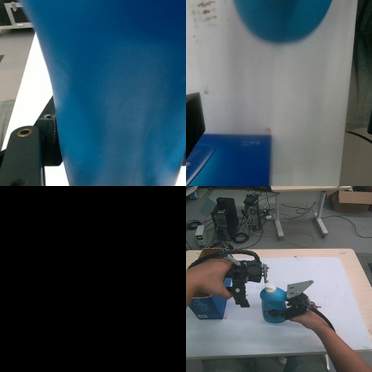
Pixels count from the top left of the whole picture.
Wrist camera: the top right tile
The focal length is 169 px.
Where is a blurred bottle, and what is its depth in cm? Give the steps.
Location: (283, 19)
Edges: (243, 21), (321, 21)
Size in the image = 321 − 243 = 78 px
True size ≈ 12.6 cm
Distance = focal length × true size ÷ size in the image = 169 × 12.6 ÷ 78 = 27.3 cm
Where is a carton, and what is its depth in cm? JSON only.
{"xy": [232, 159], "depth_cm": 25.6}
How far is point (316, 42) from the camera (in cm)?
27.8
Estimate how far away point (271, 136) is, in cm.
32.9
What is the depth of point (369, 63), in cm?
39.3
